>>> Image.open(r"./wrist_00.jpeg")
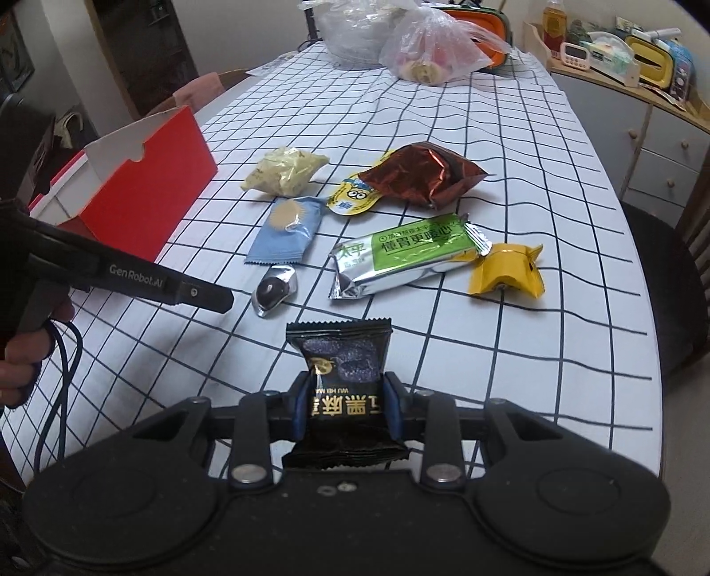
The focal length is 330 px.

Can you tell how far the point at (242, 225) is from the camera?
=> It's about 12.5 inches away.
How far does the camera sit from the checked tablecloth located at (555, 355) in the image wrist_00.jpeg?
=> Somewhere near 7.4 inches.
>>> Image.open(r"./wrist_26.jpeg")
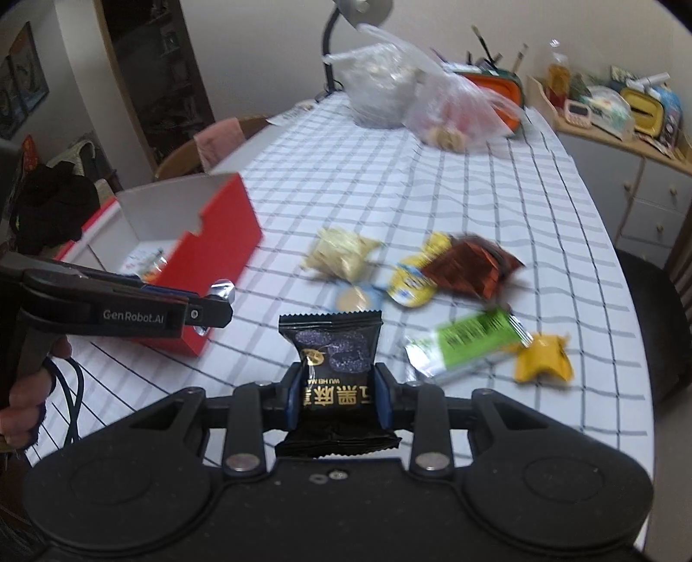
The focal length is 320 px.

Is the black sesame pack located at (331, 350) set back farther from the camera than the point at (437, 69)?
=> No.
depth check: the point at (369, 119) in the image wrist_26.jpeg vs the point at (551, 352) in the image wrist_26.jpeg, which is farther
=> The farther one is the point at (369, 119) in the image wrist_26.jpeg.
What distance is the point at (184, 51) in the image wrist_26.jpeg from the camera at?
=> It's 75.0 inches away.
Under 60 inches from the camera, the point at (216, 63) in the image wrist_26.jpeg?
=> Yes.
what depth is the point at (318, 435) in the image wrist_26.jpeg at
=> I'd say 4.5 inches.
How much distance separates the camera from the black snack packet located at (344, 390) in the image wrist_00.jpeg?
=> The depth is 4.9 inches.
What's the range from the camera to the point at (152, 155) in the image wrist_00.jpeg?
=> The camera is 11.2 inches from the point at (152, 155) in the image wrist_00.jpeg.
